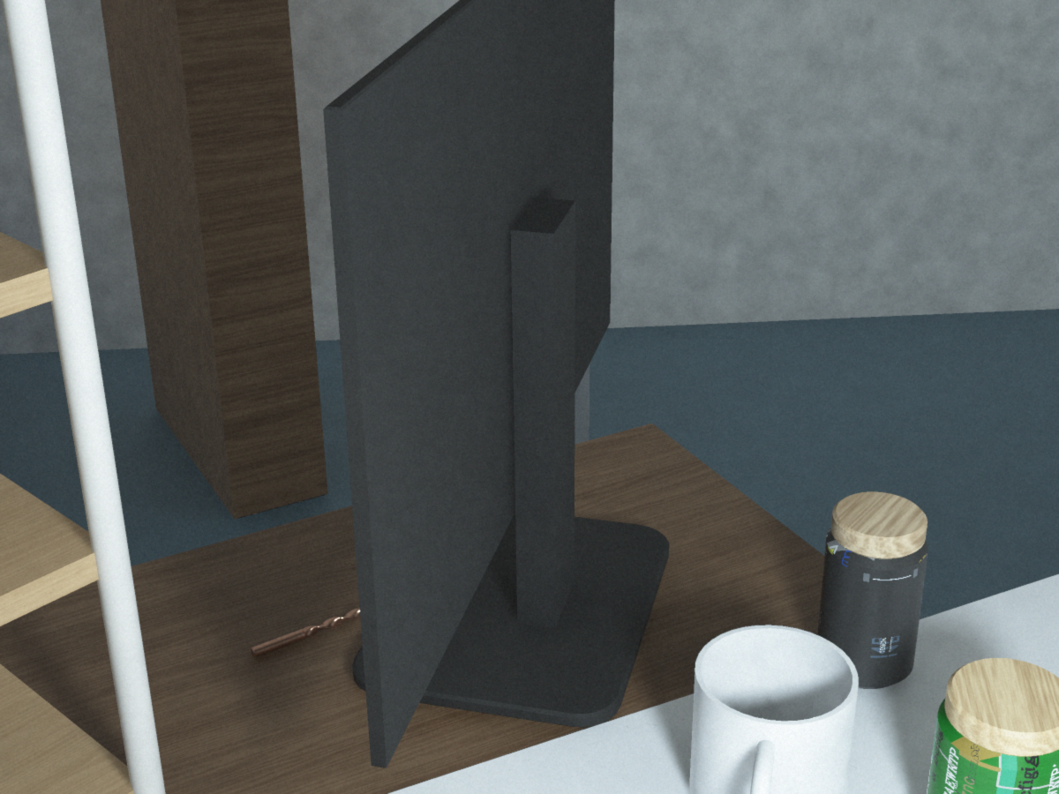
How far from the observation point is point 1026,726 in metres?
0.770

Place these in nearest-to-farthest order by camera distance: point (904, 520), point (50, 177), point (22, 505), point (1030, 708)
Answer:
point (50, 177) → point (1030, 708) → point (22, 505) → point (904, 520)

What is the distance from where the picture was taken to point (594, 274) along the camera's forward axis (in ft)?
3.742

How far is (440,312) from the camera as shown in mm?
771

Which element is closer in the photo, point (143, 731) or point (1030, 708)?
point (1030, 708)

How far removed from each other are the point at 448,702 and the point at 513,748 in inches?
2.06

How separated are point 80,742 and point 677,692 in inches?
13.97

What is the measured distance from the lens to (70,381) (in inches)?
29.32

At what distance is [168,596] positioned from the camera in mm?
1057

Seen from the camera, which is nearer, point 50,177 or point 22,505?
point 50,177

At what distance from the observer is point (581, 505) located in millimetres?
1157

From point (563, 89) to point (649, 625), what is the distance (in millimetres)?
350

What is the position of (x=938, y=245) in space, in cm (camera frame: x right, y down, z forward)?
(88.5, -32.7, 337.8)

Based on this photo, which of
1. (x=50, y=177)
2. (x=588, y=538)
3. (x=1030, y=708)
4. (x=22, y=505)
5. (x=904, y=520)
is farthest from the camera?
(x=588, y=538)

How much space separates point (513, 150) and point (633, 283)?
250.1 centimetres

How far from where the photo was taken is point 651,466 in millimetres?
1207

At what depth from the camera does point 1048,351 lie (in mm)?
3280

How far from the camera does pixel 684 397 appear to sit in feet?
10.207

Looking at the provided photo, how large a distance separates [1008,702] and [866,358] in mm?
2526

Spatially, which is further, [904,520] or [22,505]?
[904,520]

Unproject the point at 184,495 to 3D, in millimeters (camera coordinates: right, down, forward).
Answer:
(-618, 176, 2793)

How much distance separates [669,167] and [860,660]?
2.394m

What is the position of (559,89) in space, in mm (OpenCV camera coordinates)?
(19, -191, 971)
